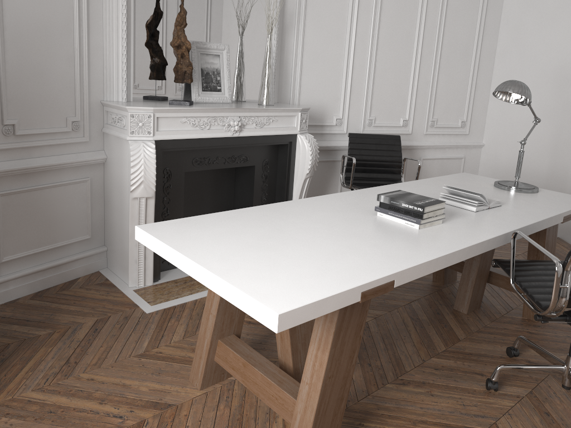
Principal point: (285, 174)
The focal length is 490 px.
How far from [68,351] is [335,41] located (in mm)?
3133

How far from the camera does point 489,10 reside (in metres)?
4.96

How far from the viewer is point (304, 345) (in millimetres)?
2075

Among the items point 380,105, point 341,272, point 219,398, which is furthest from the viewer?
point 380,105

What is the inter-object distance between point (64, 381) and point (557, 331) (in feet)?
8.86

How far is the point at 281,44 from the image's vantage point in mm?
4073

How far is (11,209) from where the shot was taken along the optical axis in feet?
9.17

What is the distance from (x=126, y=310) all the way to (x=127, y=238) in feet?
1.52

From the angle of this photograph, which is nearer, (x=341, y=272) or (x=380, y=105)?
(x=341, y=272)

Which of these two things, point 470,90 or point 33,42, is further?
point 470,90

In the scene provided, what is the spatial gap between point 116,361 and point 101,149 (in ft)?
4.73

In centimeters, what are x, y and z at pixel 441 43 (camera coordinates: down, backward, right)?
(-126, -478, 152)

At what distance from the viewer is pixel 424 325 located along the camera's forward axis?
2892mm

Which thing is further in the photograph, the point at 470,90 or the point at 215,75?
the point at 470,90

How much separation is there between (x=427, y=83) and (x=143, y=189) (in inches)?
121

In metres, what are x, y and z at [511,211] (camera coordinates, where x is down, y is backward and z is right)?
(0.20, -2.65, 1.21)

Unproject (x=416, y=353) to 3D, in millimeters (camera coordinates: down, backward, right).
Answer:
(944, -2597, 692)

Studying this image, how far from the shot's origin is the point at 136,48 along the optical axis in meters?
3.23

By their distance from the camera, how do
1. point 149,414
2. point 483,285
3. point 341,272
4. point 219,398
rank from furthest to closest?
point 483,285
point 219,398
point 149,414
point 341,272

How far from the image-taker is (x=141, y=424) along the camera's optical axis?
6.39ft

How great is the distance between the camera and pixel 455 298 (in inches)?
123

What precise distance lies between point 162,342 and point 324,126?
97.6 inches

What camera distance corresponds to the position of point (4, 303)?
2823 mm
